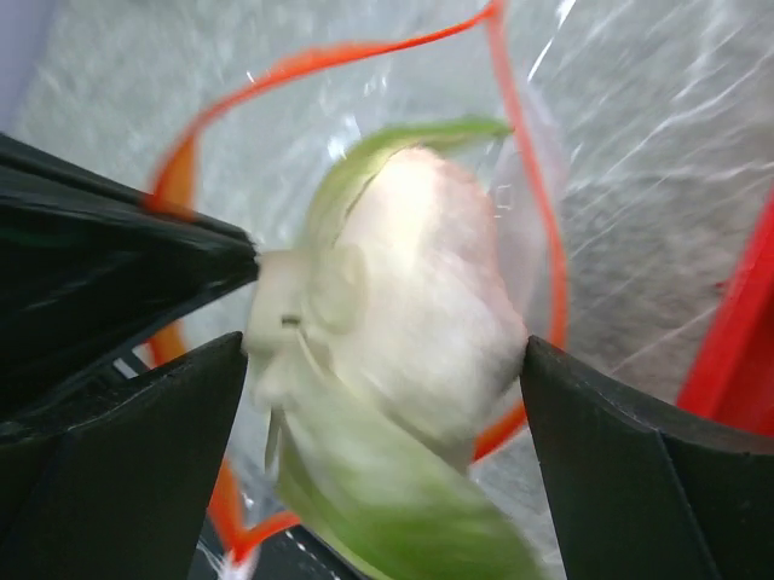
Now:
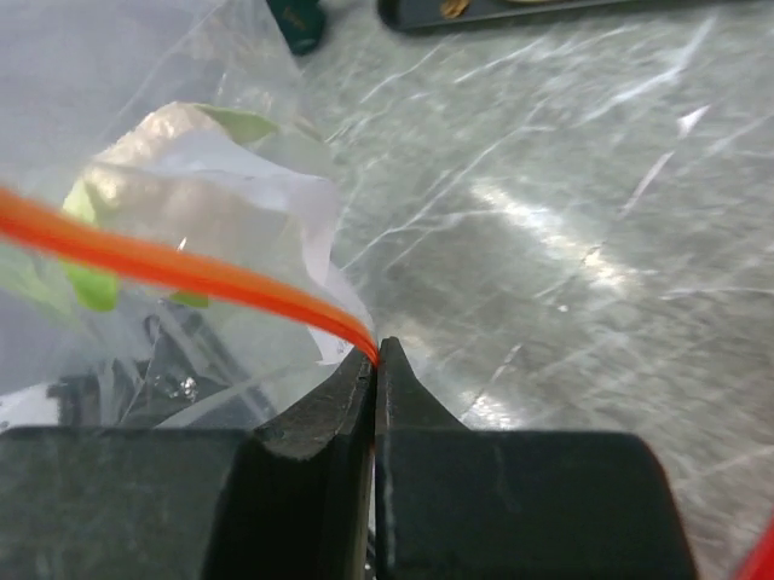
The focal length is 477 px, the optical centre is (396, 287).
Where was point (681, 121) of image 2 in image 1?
[558, 8]
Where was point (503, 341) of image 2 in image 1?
hidden
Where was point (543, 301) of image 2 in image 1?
hidden
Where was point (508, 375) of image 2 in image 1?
hidden
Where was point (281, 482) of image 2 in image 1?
on the gripper
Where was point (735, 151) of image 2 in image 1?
[614, 34]
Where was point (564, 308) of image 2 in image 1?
hidden
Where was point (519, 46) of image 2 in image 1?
out of view
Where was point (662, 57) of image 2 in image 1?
out of view
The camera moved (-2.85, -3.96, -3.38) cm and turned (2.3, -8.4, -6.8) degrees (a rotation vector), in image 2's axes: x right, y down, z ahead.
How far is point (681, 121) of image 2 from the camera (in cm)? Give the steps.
Match in image 1: (558, 8)
Lens distortion: small
With the camera's turn undone = (558, 8) rotated by (-2.3, 8.4, 6.8) degrees = (669, 41)
Shift in y = 41 - 121 = -80 px
Pixels from centre = 41 - 287 = -246 px
Depth = (focal length * move down - pixels from centre * move ahead) / shift = (477 * (-3.96) - (-246) * (-3.38)) / (-80) = (-1888.92 - 831.48) / (-80) = -2720.4 / (-80) = 34.0 cm
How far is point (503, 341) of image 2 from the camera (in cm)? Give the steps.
Match in image 1: hidden, so can't triangulate
Depth by eye: about 38.3 cm
